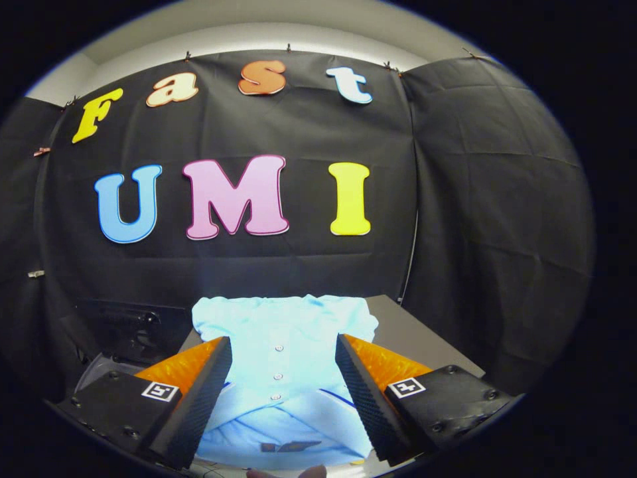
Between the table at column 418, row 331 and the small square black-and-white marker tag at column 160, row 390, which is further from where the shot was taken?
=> table
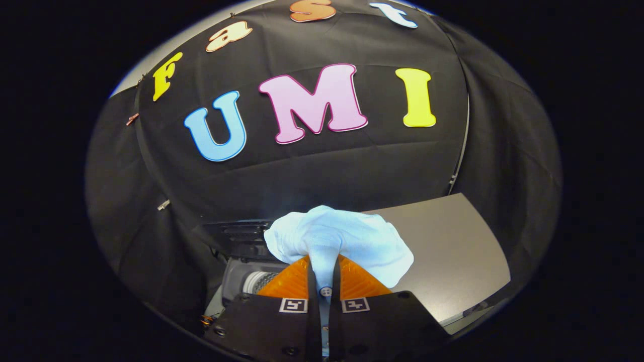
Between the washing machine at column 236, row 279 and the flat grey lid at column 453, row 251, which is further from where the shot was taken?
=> washing machine
